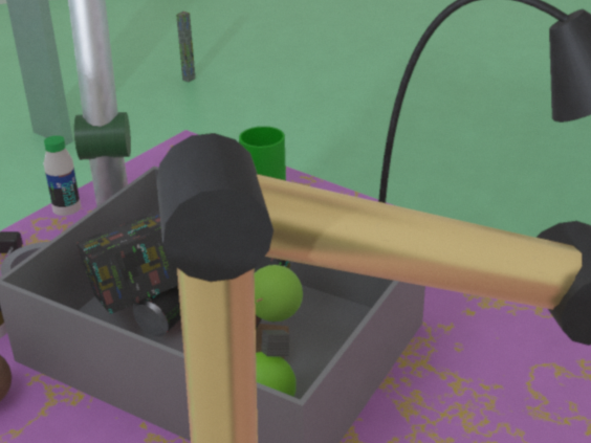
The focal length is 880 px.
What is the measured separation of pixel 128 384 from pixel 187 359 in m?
0.39

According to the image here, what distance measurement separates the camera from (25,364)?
103.6 centimetres

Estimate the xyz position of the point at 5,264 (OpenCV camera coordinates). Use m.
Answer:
(-0.393, 0.058, 1.173)

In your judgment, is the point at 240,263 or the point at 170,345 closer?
the point at 240,263

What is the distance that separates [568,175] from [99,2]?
6.321 ft

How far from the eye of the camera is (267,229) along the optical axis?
0.50 metres

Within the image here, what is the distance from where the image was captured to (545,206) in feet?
8.36

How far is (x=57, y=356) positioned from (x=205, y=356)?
0.49m

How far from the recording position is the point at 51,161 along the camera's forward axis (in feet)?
4.17

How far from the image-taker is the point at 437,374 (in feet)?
3.34

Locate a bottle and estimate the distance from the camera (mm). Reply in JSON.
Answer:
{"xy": [61, 177], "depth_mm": 1283}

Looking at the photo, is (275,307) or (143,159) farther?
(143,159)

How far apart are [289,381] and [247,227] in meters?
0.47

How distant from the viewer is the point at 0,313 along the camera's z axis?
3.505 ft

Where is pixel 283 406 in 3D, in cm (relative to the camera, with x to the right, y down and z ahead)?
(-1.1, 17.4, 82.6)

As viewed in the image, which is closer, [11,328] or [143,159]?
[11,328]

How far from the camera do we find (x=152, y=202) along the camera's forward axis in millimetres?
1206

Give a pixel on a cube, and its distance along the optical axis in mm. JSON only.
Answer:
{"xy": [275, 342], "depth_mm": 932}

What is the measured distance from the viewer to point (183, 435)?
3.069 feet
